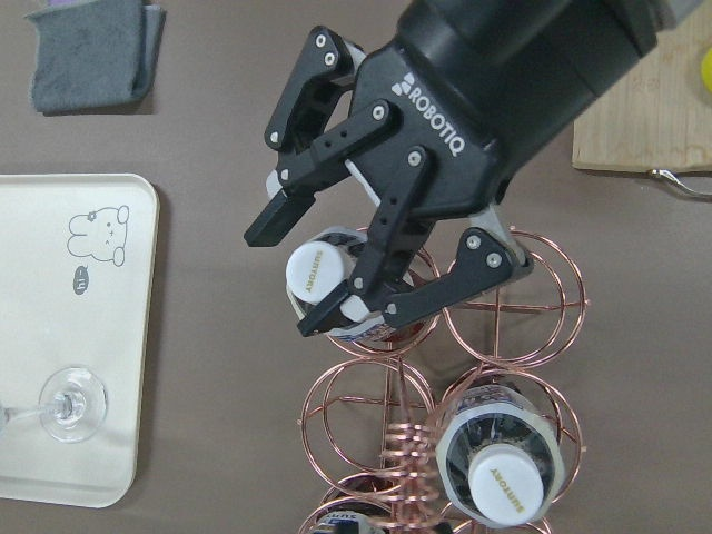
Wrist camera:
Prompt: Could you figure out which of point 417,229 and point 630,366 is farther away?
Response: Point 630,366 is farther.

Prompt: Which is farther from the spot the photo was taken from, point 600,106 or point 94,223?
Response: Looks like point 94,223.

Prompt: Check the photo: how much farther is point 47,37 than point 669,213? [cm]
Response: Around 10.9 cm, I think.

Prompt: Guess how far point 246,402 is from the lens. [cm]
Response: Looks like 45.9 cm.

